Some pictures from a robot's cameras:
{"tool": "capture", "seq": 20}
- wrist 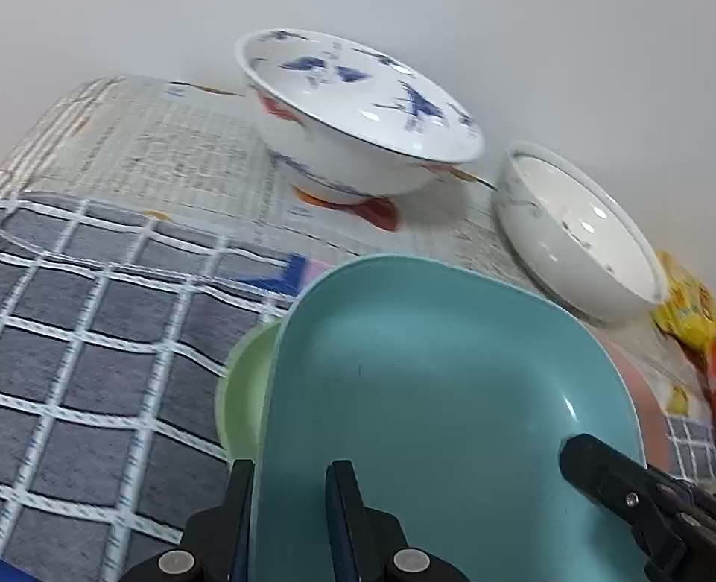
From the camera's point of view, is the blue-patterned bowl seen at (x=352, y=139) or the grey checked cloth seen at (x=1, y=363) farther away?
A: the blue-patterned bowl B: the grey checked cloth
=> A
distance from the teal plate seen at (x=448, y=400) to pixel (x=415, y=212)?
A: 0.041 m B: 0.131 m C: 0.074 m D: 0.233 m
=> D
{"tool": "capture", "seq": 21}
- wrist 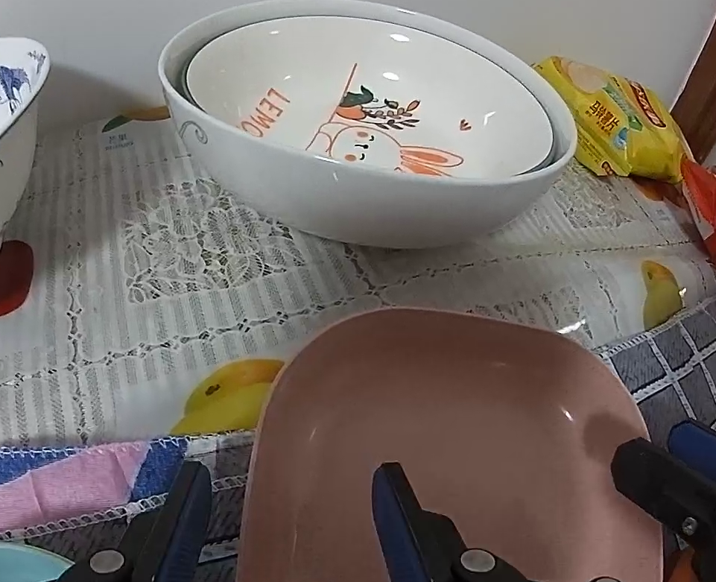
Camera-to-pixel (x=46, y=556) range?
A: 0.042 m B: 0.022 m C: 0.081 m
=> C
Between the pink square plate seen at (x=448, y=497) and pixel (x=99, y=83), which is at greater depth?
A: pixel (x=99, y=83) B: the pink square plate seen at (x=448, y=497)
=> A
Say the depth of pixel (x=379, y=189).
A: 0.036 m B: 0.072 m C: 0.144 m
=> C
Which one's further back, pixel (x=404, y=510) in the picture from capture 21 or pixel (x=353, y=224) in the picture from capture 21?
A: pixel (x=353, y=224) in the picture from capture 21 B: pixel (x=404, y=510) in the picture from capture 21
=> A
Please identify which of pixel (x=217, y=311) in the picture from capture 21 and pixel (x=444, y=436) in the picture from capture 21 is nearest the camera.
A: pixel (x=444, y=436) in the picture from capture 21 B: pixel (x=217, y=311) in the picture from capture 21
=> A
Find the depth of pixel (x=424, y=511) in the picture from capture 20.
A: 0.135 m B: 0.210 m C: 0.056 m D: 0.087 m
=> A
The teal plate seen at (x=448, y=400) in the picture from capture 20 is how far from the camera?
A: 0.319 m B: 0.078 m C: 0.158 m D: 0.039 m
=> C
